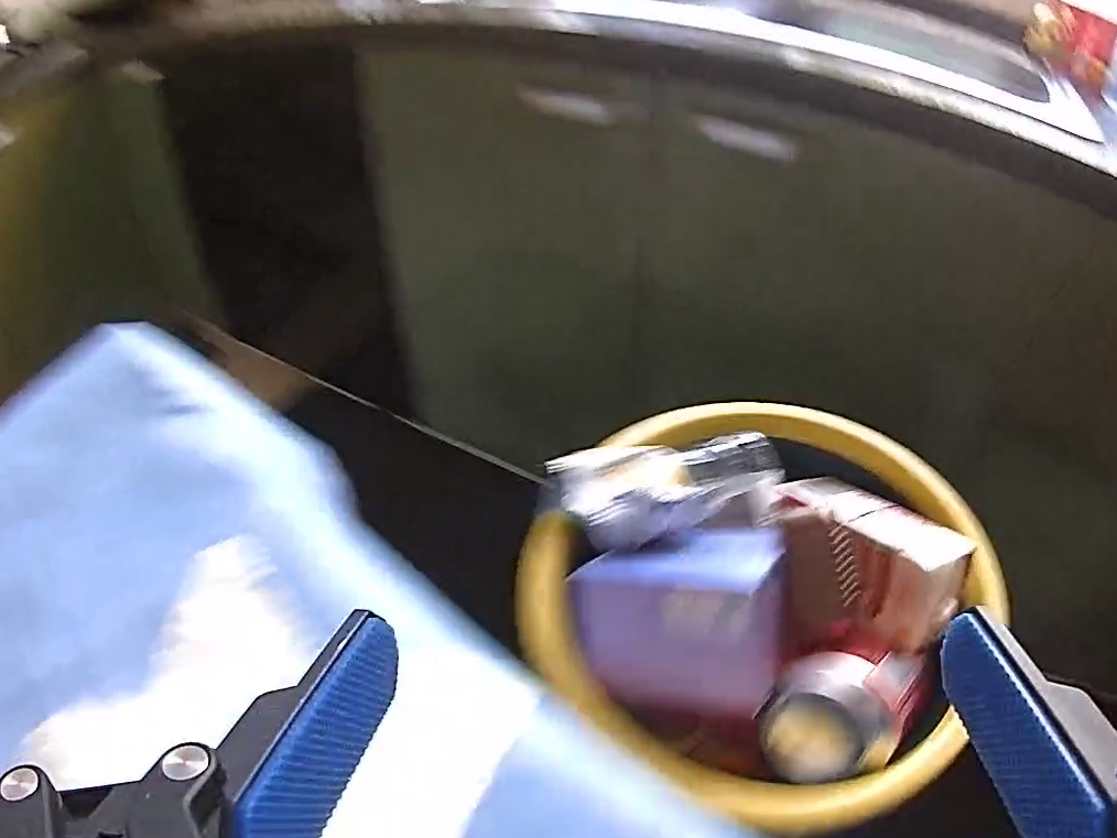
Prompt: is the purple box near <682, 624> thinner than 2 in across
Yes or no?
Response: no

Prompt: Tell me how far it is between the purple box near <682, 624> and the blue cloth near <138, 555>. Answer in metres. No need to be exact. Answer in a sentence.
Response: The real-world distance between the purple box near <682, 624> and the blue cloth near <138, 555> is approximately 0.25 m.

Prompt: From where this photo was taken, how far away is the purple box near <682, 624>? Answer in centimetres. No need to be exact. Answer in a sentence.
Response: The purple box near <682, 624> lies at roughly 27 cm from the camera.

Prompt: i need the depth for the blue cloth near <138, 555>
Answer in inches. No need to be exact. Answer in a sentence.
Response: In this image, the depth of the blue cloth near <138, 555> is roughly 9 in.

